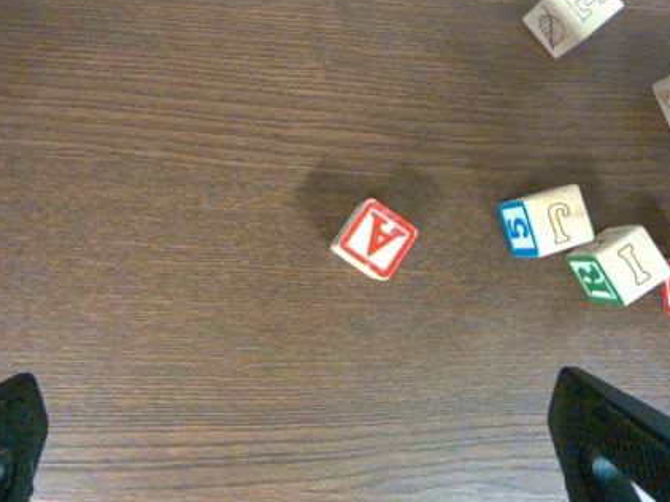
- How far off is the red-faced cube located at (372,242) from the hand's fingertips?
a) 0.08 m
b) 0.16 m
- b
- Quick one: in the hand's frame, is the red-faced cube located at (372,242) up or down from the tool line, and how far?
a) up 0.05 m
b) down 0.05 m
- b
